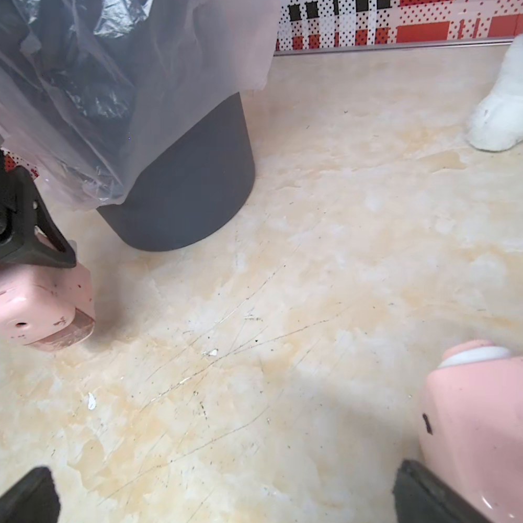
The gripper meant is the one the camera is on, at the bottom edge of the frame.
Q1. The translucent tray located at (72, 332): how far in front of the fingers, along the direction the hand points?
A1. Approx. 7.3 inches

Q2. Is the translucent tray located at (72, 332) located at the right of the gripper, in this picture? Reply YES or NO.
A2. NO

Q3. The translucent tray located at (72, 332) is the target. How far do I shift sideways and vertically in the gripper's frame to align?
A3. Left by 5.0 inches / down by 2.8 inches

